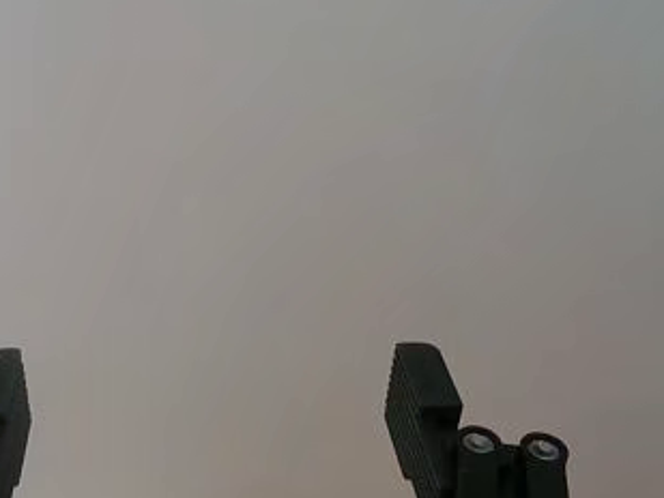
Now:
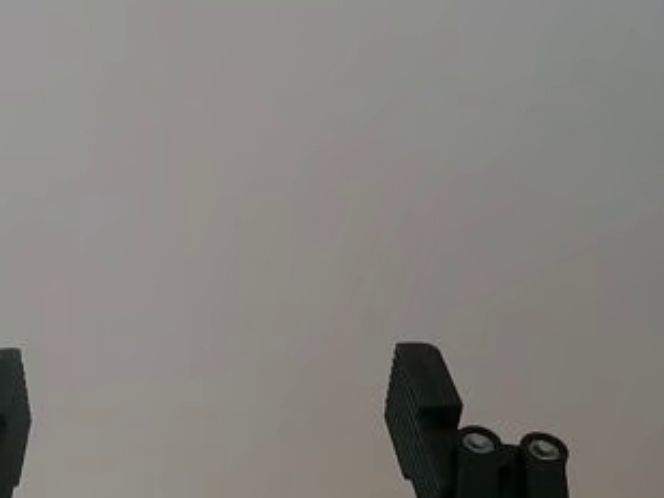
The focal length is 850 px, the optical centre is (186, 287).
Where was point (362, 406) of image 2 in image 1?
[248, 389]
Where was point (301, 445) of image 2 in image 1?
[188, 429]
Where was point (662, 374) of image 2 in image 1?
[540, 353]
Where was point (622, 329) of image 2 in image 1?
[501, 309]
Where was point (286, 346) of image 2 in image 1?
[172, 329]
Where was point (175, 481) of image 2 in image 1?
[60, 468]
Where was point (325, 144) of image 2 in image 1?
[207, 124]
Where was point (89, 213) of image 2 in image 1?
out of view
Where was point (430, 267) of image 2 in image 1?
[315, 248]
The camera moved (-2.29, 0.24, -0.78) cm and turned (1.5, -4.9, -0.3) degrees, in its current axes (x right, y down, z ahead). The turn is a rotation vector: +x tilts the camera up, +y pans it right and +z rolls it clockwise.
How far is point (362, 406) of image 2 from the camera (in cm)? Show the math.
Match in image 1: (248, 389)
Lens distortion: small
Corrected for the turn = (248, 389) rotated by (-1.5, 4.9, 0.3) degrees = (321, 413)
Shift in x = 321 - 362 = -41 px
Pixels from centre = 321 - 186 = 135 px
Depth = (focal length · move right - pixels from centre · move ahead) / shift = (850 · (-2.29) - 135 · (-0.78)) / (-41) = (-1946.5 - (-105.3)) / (-41) = -1841.2 / (-41) = 44.9 cm
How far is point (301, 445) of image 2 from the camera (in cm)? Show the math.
Match in image 1: (188, 429)
Lens distortion: small
Corrected for the turn = (188, 429) rotated by (-1.5, 4.9, 0.3) degrees = (260, 453)
Shift in x = 260 - 301 = -41 px
Pixels from centre = 260 - 186 = 74 px
Depth = (focal length · move right - pixels from centre · move ahead) / shift = (850 · (-2.29) - 74 · (-0.78)) / (-41) = (-1946.5 - (-57.72)) / (-41) = -1888.78 / (-41) = 46.1 cm
